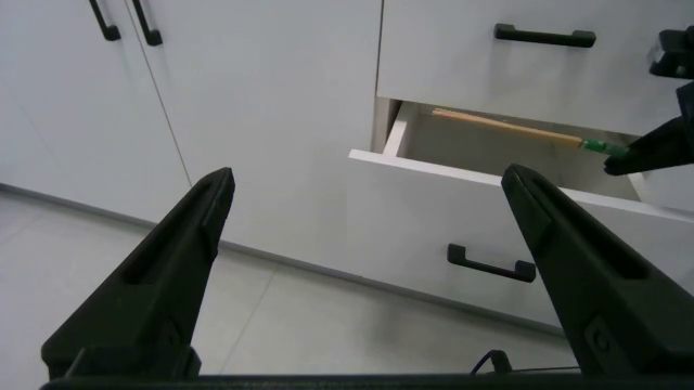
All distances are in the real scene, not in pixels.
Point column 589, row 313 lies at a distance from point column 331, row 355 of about 73.9 centimeters.
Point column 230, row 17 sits 48.8 centimeters from the camera.
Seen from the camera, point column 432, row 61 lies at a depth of 45.3 centimeters.
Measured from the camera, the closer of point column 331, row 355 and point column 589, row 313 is point column 589, row 313.
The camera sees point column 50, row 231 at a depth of 95.6 centimeters.
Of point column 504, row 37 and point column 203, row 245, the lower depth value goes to point column 203, row 245.
